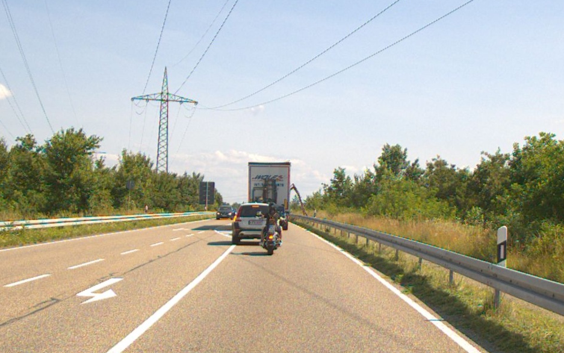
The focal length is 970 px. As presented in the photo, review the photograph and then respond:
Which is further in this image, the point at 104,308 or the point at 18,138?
the point at 18,138

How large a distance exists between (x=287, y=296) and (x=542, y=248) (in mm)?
11378

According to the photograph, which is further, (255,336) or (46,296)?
(46,296)

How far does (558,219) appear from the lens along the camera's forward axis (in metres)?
28.5

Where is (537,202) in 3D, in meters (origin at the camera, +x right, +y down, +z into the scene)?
(7.78, 0.75, 29.51)

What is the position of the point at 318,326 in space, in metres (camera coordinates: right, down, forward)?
(0.46, 1.81, 12.25)

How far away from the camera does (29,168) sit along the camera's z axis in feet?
197

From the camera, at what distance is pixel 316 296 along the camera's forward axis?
54.0ft

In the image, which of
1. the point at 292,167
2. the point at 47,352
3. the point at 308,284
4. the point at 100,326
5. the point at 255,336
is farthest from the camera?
the point at 292,167

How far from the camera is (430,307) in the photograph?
48.4 feet

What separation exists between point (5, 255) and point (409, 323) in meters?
17.5

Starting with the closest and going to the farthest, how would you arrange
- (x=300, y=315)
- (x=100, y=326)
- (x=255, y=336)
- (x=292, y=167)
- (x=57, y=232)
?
1. (x=255, y=336)
2. (x=100, y=326)
3. (x=300, y=315)
4. (x=57, y=232)
5. (x=292, y=167)

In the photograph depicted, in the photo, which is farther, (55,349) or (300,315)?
(300,315)

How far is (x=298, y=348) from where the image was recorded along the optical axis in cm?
1040

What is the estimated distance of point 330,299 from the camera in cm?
1592

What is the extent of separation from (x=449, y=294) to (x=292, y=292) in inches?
110

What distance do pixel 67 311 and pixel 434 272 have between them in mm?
10537

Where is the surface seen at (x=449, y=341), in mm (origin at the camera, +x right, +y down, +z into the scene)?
(1923, 1796, 11048)

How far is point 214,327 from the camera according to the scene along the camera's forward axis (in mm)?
12103

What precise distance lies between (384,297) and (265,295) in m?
2.03

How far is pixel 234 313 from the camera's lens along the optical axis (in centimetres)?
1360

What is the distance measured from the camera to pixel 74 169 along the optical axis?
210 ft

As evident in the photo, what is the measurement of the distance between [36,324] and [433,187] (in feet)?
201
